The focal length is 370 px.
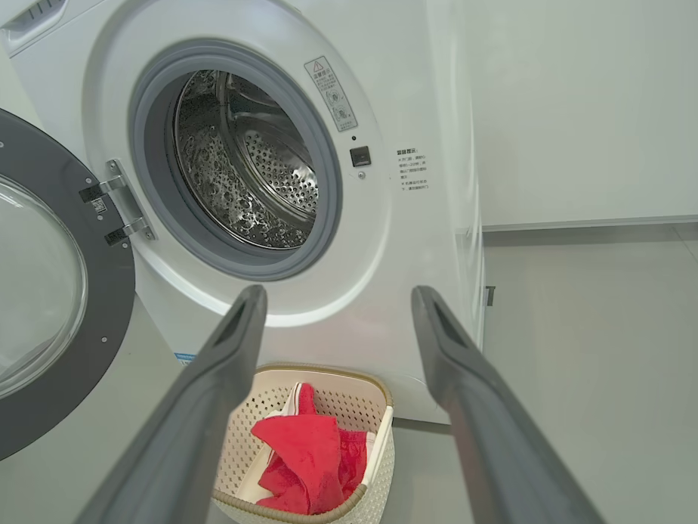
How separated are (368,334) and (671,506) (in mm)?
443

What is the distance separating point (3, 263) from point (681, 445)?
37.36 inches

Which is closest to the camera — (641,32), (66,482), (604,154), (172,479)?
(172,479)

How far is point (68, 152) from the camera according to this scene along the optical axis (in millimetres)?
510

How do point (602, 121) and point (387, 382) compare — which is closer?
point (387, 382)

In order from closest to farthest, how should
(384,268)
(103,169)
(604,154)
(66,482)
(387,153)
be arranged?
1. (387,153)
2. (384,268)
3. (103,169)
4. (66,482)
5. (604,154)

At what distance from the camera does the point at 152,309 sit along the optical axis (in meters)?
0.67

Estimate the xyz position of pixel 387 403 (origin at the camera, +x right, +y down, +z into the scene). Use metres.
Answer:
(0.054, 0.198, 0.509)

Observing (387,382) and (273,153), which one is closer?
(387,382)

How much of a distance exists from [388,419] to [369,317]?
5.48 inches

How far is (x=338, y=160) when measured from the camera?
0.45 metres

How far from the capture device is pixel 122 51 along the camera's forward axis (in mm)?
465

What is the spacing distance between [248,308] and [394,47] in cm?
35.8

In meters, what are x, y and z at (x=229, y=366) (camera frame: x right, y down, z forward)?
(-0.026, 0.023, 0.078)

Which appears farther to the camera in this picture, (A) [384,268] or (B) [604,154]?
(B) [604,154]

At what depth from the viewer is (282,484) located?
19.68 inches

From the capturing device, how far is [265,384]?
0.64m

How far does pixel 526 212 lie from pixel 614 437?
616 millimetres

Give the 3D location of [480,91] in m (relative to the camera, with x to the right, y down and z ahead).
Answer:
(0.307, -0.397, 0.913)

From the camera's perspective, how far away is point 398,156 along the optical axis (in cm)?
40.9

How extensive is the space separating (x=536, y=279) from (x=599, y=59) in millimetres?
491

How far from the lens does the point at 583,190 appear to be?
0.95 meters

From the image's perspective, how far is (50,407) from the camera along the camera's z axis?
45.7 cm
